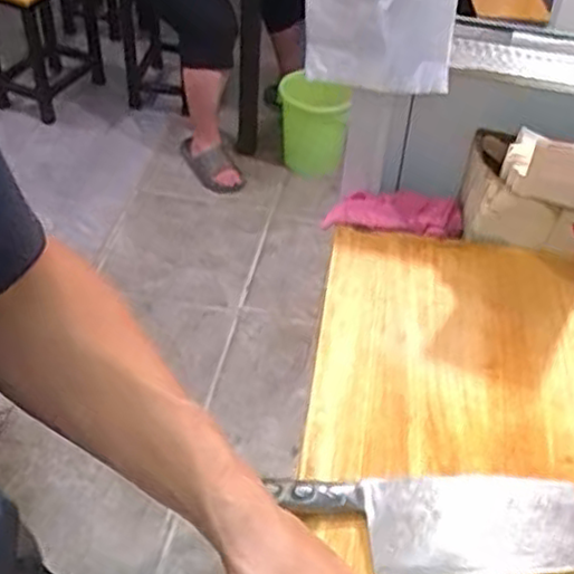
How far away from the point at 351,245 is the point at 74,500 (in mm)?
800

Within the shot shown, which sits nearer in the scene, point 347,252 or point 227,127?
point 347,252

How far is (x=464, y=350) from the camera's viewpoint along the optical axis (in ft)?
2.504

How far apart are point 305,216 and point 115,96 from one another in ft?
2.663

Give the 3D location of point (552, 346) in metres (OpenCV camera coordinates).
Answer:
(0.270, 0.061, 0.768)

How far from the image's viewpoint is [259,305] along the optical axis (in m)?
1.718

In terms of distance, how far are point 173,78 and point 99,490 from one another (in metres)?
1.306

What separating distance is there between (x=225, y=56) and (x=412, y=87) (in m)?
1.238

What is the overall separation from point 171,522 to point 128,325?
0.967 metres

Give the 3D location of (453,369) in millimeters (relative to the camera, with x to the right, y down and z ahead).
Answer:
(164, 81, 749)

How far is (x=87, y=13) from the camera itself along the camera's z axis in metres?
2.225

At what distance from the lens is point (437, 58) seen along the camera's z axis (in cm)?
76.7

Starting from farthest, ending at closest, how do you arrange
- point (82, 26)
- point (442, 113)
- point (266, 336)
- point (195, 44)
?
1. point (82, 26)
2. point (195, 44)
3. point (266, 336)
4. point (442, 113)

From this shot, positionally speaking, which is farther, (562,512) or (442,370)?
(442,370)

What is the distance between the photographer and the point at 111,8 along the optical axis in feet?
7.467

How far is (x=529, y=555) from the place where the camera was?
62.4 cm

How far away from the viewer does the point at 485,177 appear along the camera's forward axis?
33.39 inches

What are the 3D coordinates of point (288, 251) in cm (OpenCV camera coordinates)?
(0.4, -8.4, 181.9)

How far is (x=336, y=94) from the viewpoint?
177.6 centimetres

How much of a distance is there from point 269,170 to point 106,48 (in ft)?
2.386

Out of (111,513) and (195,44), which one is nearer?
(111,513)

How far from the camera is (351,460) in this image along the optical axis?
67.2 cm

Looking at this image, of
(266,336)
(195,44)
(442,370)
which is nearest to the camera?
(442,370)
